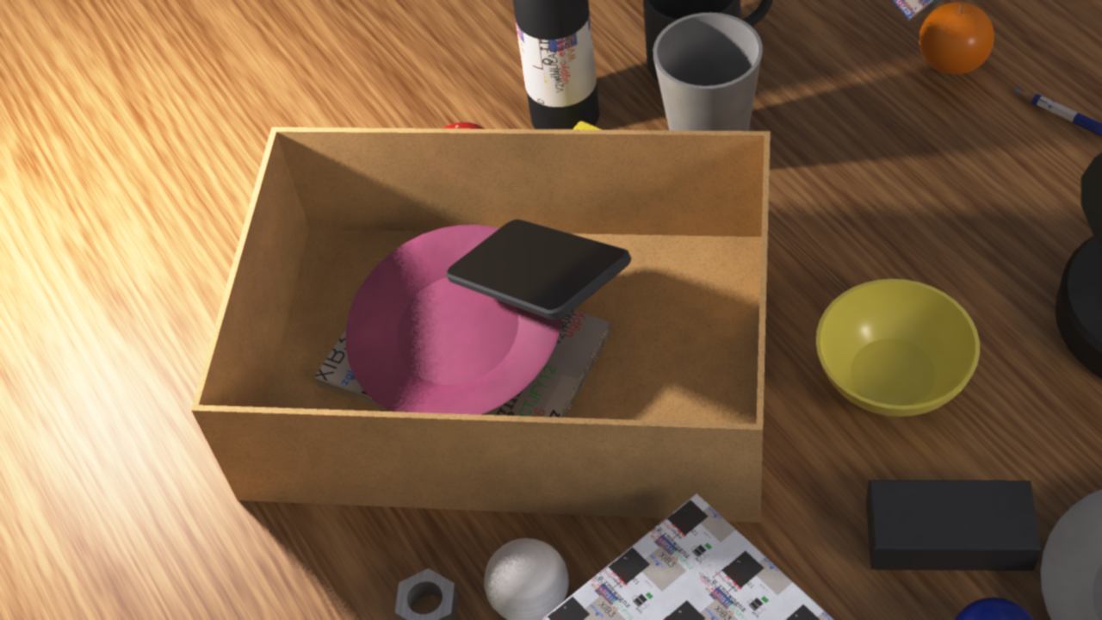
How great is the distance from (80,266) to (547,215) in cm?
39.3

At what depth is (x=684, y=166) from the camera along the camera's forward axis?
116.9cm

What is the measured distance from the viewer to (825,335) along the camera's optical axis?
3.699ft

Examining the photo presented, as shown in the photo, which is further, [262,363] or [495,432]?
[262,363]

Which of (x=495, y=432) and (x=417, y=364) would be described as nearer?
(x=495, y=432)

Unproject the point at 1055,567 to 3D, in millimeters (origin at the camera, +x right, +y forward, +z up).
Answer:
(332, 1014, -170)

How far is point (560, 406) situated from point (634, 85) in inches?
13.66

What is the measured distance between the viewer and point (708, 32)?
123.9 cm

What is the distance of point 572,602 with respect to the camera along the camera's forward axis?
0.988 meters

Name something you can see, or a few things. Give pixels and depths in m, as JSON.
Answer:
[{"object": "phone", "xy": [538, 268], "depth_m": 1.098}, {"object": "nut", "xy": [422, 589], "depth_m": 1.059}]

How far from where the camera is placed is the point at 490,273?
1124 millimetres

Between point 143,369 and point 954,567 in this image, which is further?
point 143,369

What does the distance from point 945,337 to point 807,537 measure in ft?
0.625

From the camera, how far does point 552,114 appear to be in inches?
50.87

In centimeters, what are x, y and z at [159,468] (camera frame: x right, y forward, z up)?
(-29.2, 115.2, -11.8)

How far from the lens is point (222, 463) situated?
1087 mm

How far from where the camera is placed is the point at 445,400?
1.132m

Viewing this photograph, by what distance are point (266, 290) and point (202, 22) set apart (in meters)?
0.395
